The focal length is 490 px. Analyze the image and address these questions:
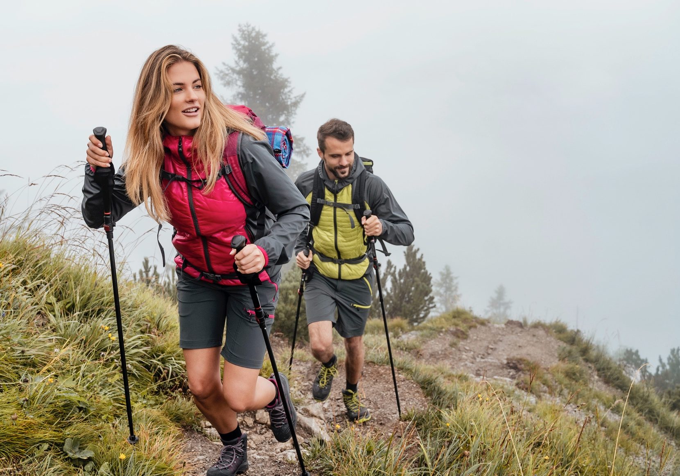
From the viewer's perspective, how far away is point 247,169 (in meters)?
2.93

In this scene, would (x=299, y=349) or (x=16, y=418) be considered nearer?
(x=16, y=418)

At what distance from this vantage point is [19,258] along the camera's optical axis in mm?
4539

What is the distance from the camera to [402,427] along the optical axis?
4781 mm

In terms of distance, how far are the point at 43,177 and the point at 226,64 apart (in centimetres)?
3786

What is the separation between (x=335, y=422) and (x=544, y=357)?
28.7ft

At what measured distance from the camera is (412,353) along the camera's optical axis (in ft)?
33.6

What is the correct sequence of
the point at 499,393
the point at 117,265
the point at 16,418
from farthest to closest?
the point at 499,393, the point at 117,265, the point at 16,418

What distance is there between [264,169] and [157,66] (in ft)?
2.82

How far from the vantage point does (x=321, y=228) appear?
498cm

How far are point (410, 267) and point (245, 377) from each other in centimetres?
1267

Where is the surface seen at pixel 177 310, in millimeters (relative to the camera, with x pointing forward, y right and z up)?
(5816, -1915, -847)

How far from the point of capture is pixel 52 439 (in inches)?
116

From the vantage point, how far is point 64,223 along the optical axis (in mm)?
4941

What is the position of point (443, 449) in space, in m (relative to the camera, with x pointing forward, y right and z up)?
(3.54, 0.74, -1.52)

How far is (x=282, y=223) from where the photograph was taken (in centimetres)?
297

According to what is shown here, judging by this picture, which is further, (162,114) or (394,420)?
(394,420)

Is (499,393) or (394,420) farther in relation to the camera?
(499,393)

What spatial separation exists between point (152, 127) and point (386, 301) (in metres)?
12.4

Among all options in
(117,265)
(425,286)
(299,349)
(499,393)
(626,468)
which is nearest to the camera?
(626,468)

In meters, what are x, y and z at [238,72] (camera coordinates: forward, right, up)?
(39.50, -8.14, 13.20)

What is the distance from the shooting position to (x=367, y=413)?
5.11 metres

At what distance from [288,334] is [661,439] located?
22.8ft
